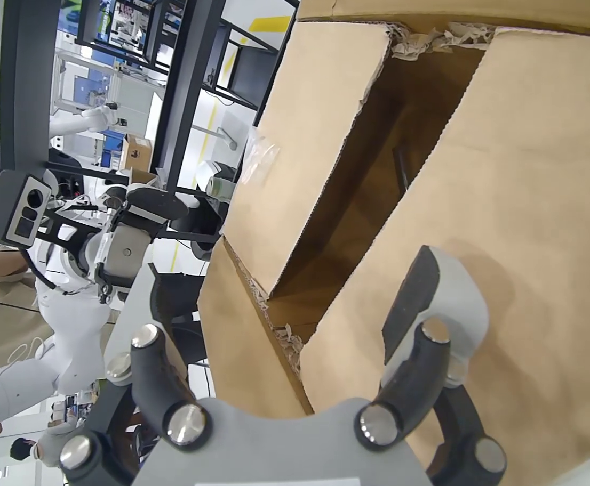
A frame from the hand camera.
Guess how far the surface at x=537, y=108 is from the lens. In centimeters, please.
8.5
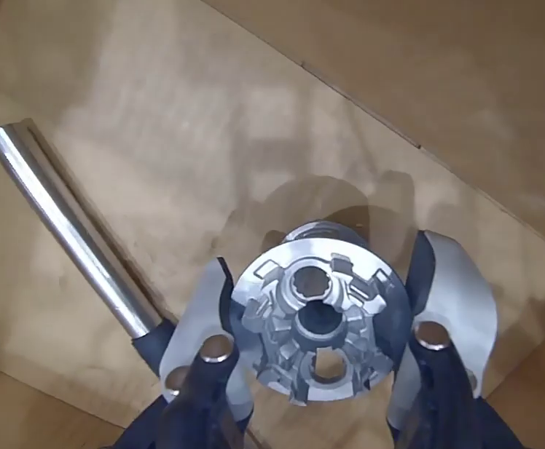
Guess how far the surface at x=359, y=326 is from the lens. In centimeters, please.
10.4
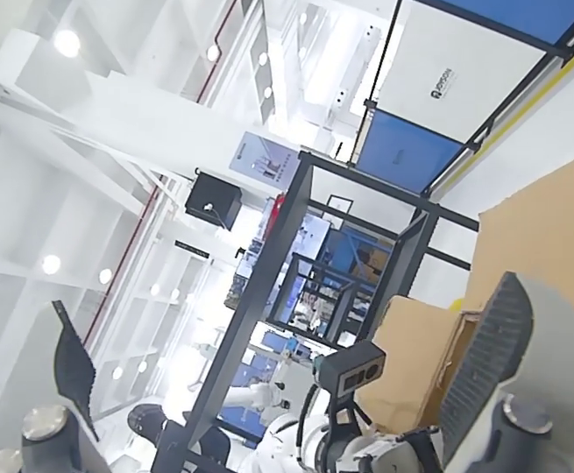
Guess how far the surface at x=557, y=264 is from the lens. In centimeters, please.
30.4
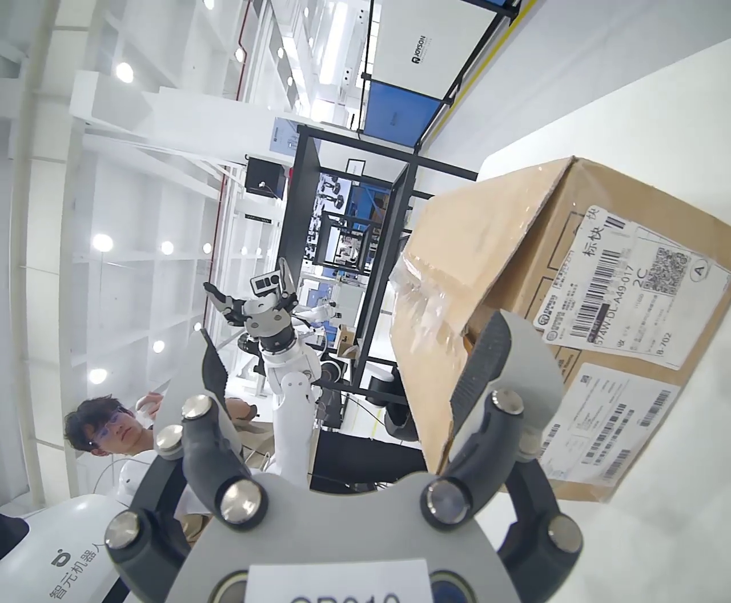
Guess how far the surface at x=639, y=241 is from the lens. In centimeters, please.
15.5
